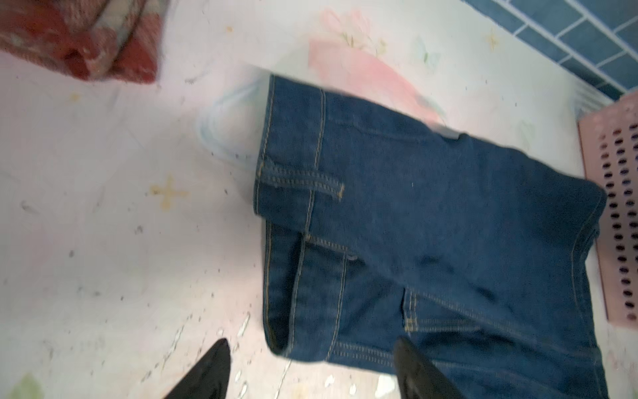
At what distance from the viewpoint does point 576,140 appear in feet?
1.248

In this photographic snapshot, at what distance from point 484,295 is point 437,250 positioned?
0.076 metres

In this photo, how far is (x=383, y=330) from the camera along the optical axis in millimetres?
185

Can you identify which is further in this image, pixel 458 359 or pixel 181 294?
pixel 458 359

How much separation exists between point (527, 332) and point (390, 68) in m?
0.311

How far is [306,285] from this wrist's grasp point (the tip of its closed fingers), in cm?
7.2

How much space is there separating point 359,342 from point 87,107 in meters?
0.249

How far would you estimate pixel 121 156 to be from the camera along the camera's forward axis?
0.153 m

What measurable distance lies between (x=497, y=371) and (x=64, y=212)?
0.389 metres

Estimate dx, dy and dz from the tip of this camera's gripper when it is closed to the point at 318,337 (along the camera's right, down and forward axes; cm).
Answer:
(0.6, 3.1, 6.6)

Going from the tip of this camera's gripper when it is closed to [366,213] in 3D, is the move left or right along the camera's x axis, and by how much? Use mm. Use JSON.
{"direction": "right", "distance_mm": 44}

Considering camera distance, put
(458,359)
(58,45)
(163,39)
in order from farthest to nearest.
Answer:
(458,359) > (163,39) > (58,45)

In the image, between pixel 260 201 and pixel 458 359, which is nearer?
pixel 260 201

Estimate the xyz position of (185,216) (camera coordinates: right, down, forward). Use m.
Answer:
(-0.091, 0.001, 0.161)

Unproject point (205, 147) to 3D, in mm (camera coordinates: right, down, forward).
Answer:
(-82, -48, 172)

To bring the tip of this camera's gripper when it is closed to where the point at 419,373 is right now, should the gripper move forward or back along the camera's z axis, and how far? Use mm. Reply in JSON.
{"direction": "back", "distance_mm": 22}

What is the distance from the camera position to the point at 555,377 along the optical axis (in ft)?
0.844

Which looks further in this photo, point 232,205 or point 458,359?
point 458,359

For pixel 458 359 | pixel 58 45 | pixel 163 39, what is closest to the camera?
pixel 58 45

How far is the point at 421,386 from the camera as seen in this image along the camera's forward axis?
2.73 inches

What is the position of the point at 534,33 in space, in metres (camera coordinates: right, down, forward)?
(0.383, -0.292, 0.386)

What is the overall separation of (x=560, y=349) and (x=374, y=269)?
0.270m

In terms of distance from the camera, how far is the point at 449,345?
0.212m

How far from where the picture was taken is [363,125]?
187mm

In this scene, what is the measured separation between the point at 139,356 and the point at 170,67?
0.191 meters

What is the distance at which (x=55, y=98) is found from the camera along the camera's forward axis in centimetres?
14.5

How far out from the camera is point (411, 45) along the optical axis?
269 millimetres
